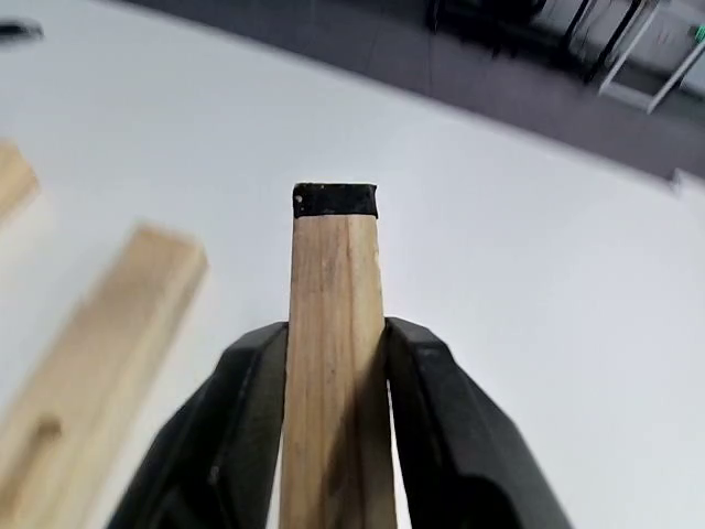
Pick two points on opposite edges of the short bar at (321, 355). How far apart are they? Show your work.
Actual span ≈ 2.6 cm
Endpoints: (286, 355), (381, 355)
Span in the image = 381 - 286 = 95 px
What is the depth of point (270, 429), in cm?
7.6
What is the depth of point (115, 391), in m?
0.14
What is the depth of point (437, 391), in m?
0.06
